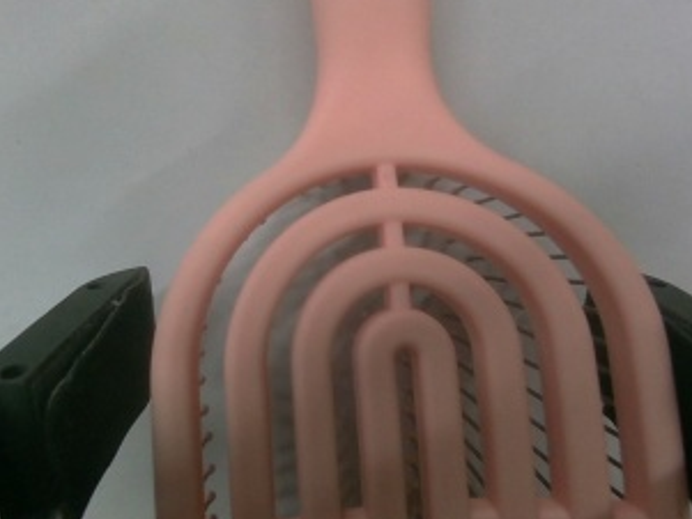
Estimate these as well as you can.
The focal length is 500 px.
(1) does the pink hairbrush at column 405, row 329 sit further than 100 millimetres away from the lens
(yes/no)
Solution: no
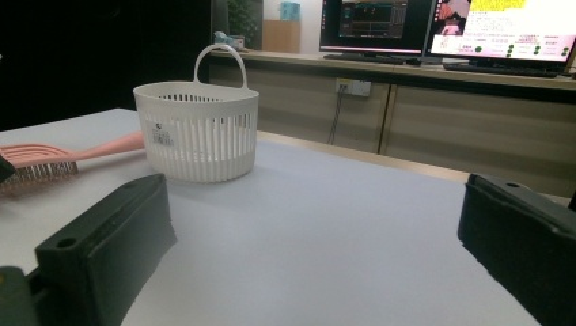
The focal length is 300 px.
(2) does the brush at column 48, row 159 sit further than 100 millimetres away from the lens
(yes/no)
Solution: yes
